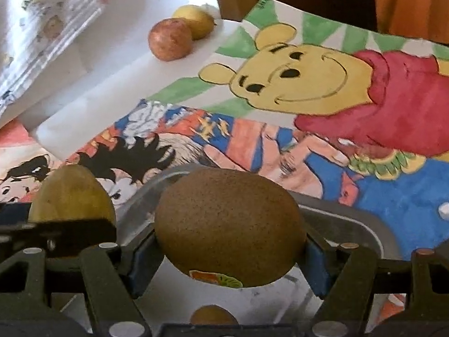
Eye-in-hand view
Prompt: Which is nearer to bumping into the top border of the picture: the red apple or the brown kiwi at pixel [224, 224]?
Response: The red apple.

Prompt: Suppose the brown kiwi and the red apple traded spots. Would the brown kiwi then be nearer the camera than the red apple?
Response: No.

